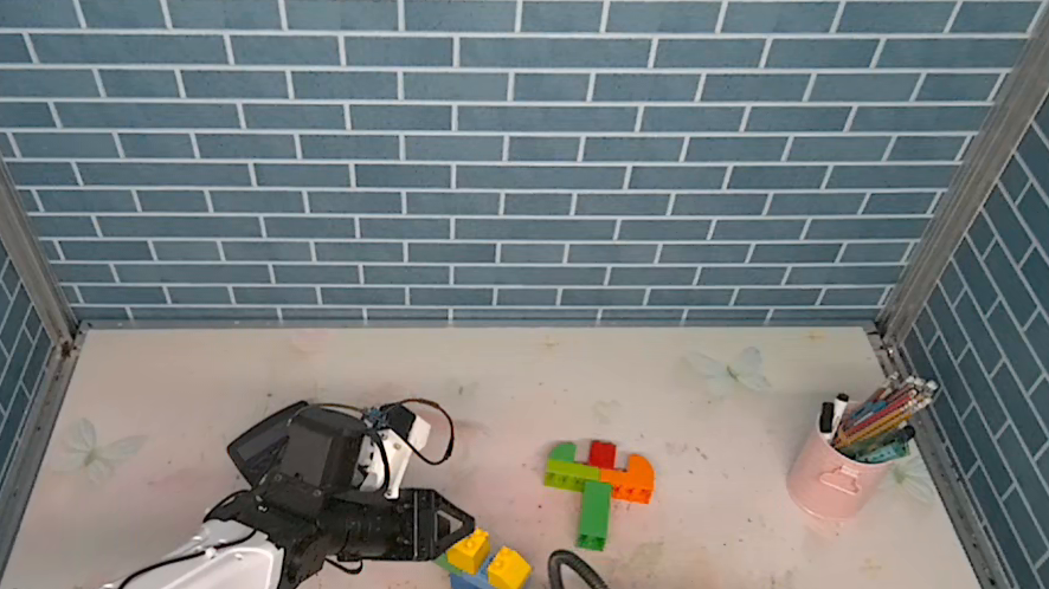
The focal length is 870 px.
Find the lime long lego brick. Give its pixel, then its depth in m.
(566, 476), 1.059 m
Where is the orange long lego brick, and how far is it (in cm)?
(636, 484), 104.3 cm
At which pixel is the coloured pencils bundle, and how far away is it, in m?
(874, 428), 0.970 m
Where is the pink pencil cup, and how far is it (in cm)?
(832, 484), 98.3 cm
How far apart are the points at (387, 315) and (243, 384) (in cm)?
23.5
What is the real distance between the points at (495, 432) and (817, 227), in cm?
50.4
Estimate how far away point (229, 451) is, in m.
1.049
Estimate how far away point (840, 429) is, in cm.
100.6
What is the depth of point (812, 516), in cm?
104.2
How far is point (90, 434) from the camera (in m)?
1.111
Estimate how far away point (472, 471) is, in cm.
108.1
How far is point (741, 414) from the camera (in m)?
1.172
